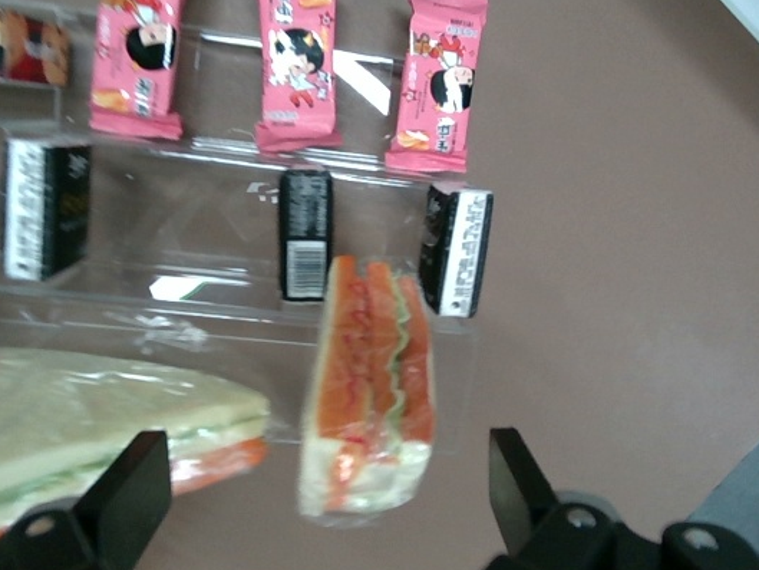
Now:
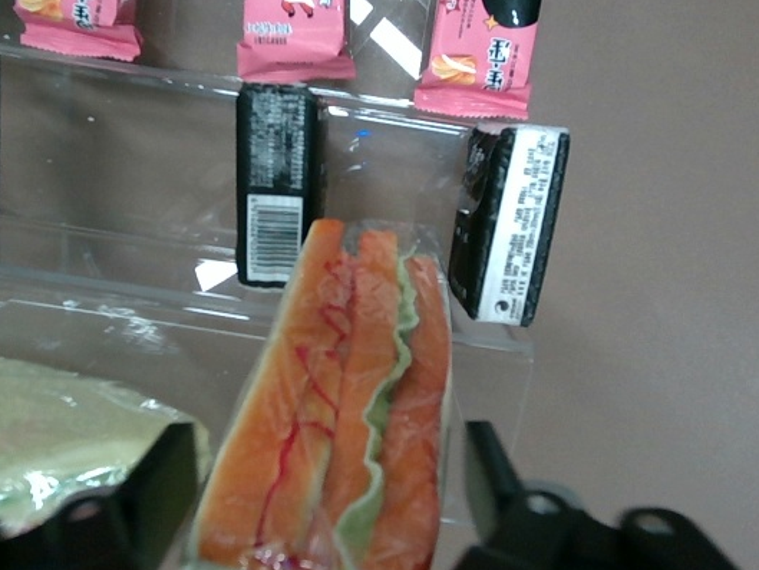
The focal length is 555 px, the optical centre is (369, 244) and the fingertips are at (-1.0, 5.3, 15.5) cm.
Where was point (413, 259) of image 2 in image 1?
[401, 278]
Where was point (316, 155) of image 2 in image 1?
[331, 213]
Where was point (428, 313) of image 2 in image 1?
[413, 311]
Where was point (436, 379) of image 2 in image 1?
[423, 347]
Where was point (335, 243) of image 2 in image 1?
[352, 271]
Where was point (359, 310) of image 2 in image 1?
[374, 312]
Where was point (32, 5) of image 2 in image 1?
[103, 102]
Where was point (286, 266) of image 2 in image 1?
[314, 286]
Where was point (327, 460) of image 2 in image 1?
[372, 391]
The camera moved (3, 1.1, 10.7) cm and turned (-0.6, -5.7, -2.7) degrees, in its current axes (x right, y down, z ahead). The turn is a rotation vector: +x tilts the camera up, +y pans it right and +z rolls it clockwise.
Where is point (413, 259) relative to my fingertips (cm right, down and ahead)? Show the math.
In image 1: (401, 278)
Lens distortion: small
Corrected for the turn = (401, 278) rotated by (0.6, 5.7, 2.7) degrees = (455, 275)
Disparity in x = 455 − 413 = 42 px
Pixels from centre = 455 − 369 = 86 px
Depth = (focal length × move right − pixels from centre × move ahead) / disparity = (555 × 3 − 86 × 10.7) / 42 = (1665 − 920.2) / 42 = 744.8 / 42 = 17.7 cm
Right of the camera = (x − centre x) × depth / focal length = (413 − 369) × 17.7 / 555 = 1.4 cm
Down from the camera = (y − centre y) × depth / focal length = (259 − 244) × 17.7 / 555 = 0.5 cm
From the fingertips = (right, down, depth) − fingertips = (1.4, 0.5, 17.7) − (-1.0, 5.3, 15.5) = (2.4, -4.8, 2.2) cm
Between the fingers? no
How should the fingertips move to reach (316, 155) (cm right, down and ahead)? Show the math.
In image 1: (331, 213)
Lens distortion: small
Corrected for the turn = (331, 213) rotated by (0.6, 5.7, 2.7) degrees = (388, 207)
Disparity in x = 388 − 316 = 72 px
Pixels from centre = 388 − 369 = 19 px
Depth = (focal length × move right − pixels from centre × move ahead) / disparity = (555 × 3 − 19 × 10.7) / 72 = (1665 − 203.3) / 72 = 1461.7 / 72 = 20.3 cm
Right of the camera = (x − centre x) × depth / focal length = (316 − 369) × 20.3 / 555 = -1.9 cm
Down from the camera = (y − centre y) × depth / focal length = (155 − 244) × 20.3 / 555 = -3.3 cm
From the fingertips = (right, down, depth) − fingertips = (-1.9, -3.3, 20.3) − (-1.0, 5.3, 15.5) = (-0.9, -8.6, 4.8) cm
Between the fingers? no
